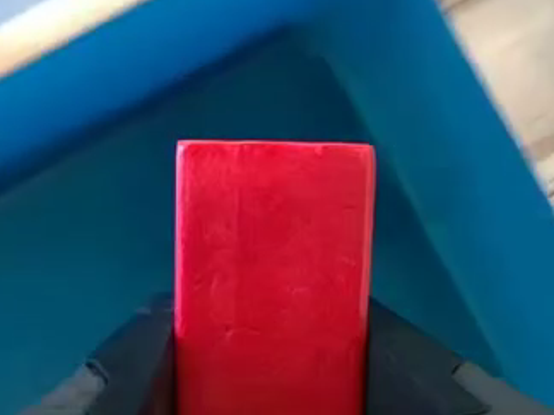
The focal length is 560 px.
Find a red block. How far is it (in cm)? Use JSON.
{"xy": [274, 323], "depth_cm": 8.4}
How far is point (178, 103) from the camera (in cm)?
20.6
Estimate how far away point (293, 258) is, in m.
0.084
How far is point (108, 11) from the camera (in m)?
0.210
